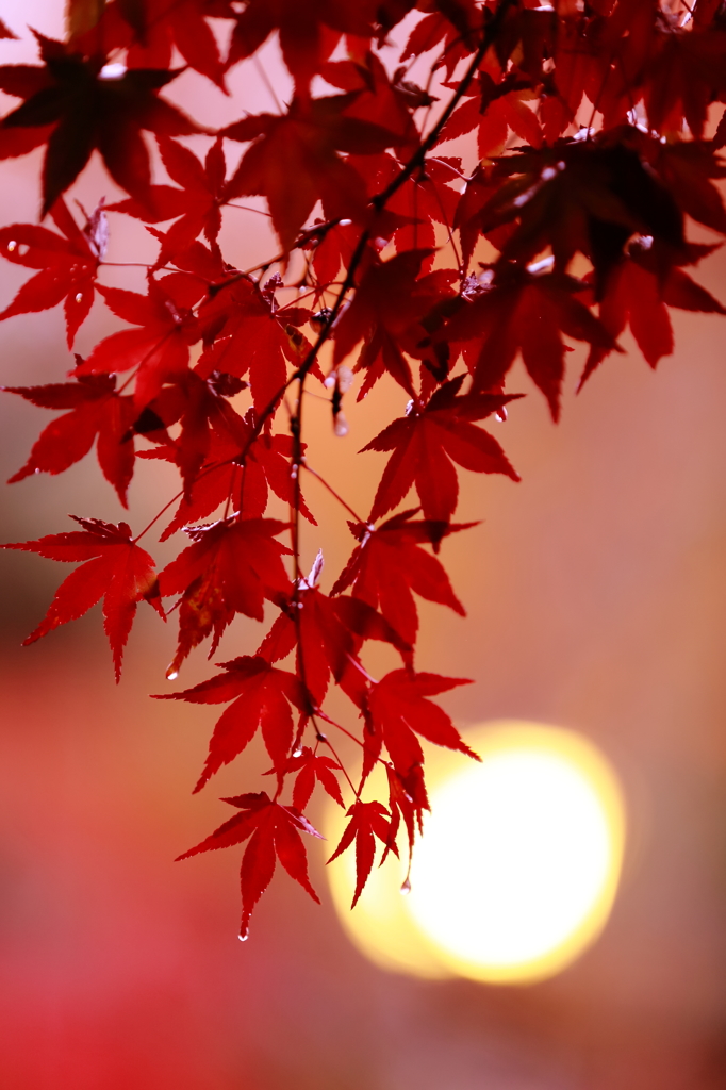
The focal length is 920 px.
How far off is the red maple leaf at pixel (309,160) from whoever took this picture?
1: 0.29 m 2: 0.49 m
1
